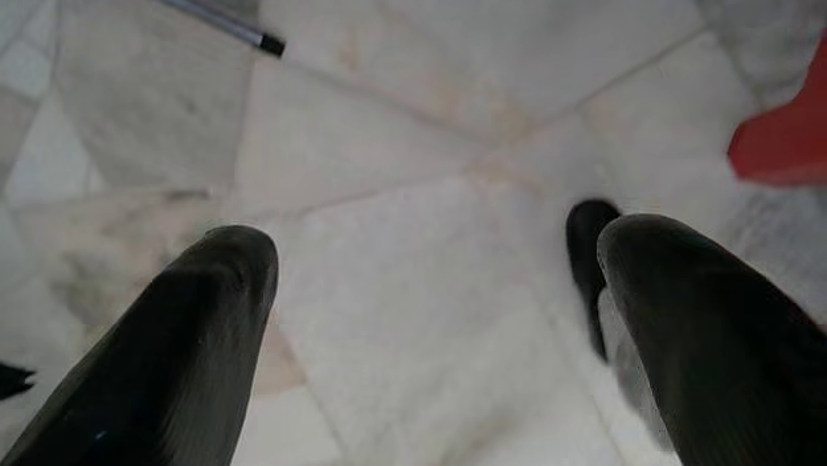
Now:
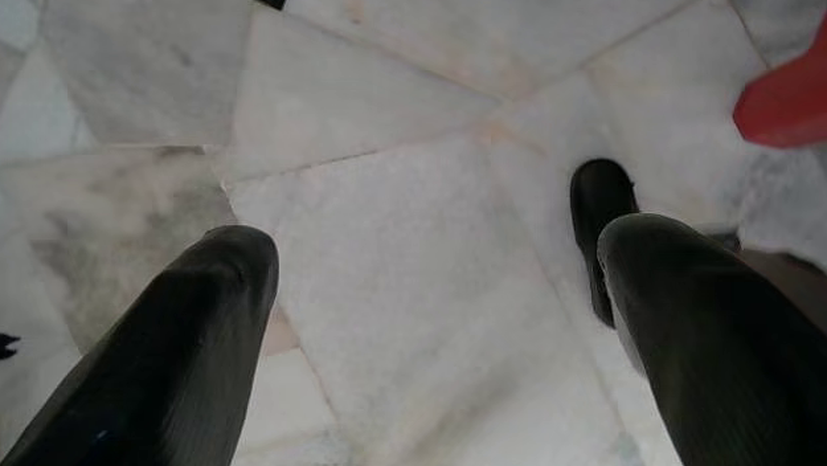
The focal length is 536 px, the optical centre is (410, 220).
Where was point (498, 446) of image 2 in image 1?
out of view
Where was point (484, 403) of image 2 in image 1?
[487, 438]
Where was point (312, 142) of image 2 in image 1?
[314, 185]
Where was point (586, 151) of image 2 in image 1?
[582, 191]
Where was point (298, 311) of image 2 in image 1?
[304, 349]
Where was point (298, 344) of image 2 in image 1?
[305, 382]
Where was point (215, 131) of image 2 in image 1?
[220, 175]
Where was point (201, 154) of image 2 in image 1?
[208, 197]
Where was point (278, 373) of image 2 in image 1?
[286, 409]
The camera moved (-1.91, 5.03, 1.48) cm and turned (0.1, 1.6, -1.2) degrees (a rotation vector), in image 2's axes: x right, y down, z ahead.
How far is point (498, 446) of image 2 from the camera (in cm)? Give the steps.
Match in image 1: out of view, so can't triangulate
Depth by eye: about 64.3 cm
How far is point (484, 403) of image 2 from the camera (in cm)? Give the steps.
Match in image 1: (487, 438)
Lens distortion: small
Without the rotation = (487, 438) rotated by (-0.1, -1.6, 1.2) degrees = (467, 440)
Parallax in y = 440 - 403 = 37 px
Pixels from centre = 440 - 220 = 220 px
Depth = (focal length * move down - pixels from centre * move ahead) / parallax = (536 * 5.03 - 220 * 1.48) / 37 = (2696.08 - 325.6) / 37 = 2370.48 / 37 = 64.1 cm
